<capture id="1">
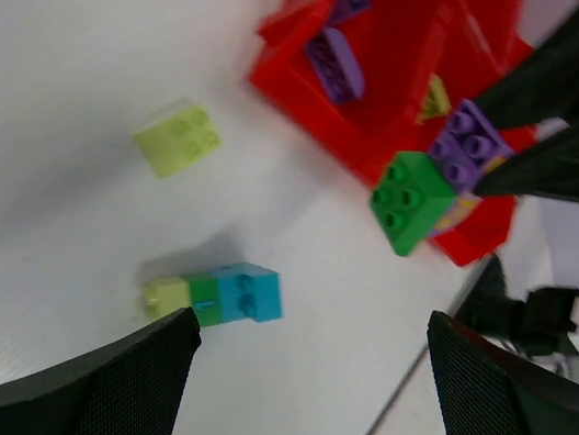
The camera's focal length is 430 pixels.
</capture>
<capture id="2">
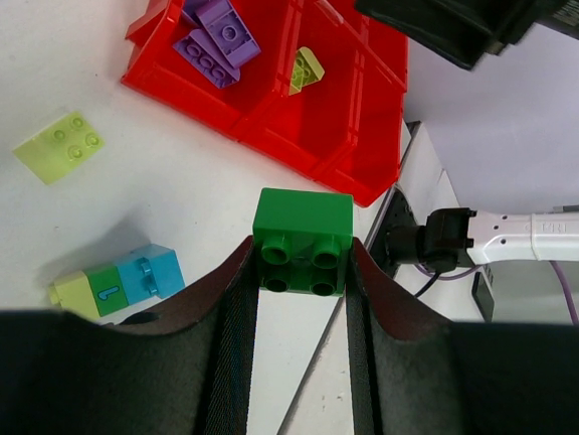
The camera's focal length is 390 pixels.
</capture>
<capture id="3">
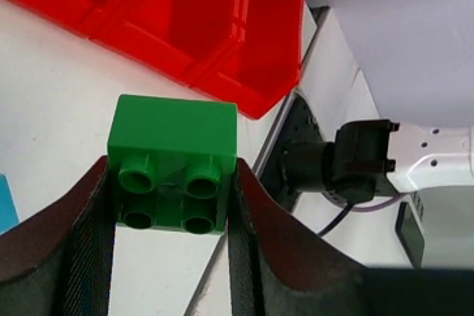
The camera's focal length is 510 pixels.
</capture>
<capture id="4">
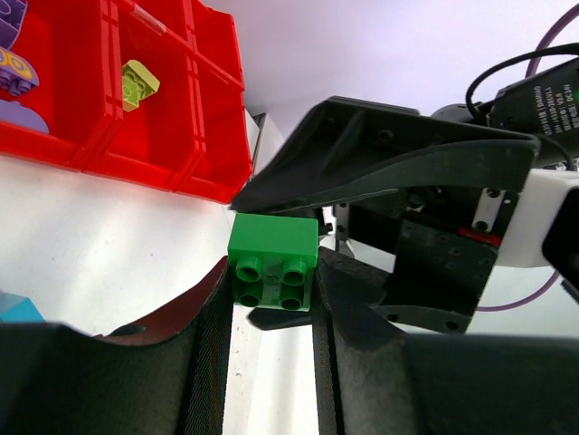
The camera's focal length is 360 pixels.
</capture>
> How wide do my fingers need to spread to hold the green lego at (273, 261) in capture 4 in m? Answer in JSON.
{"answer_m": 0.030}
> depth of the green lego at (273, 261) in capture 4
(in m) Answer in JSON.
{"answer_m": 0.122}
